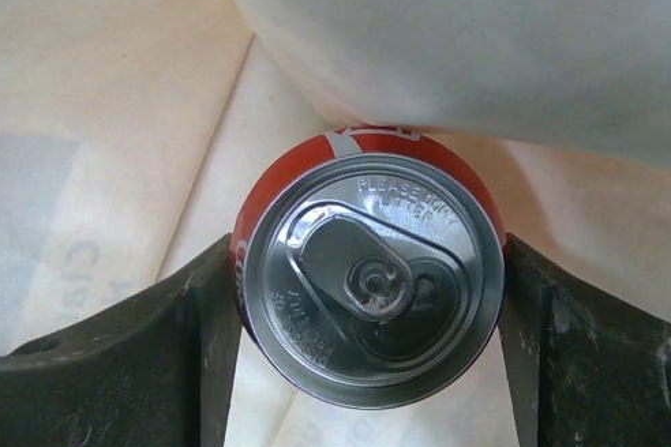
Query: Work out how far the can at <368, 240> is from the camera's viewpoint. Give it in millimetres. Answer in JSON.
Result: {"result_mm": 110}
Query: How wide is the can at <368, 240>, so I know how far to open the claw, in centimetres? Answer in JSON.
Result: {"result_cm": 5.6}
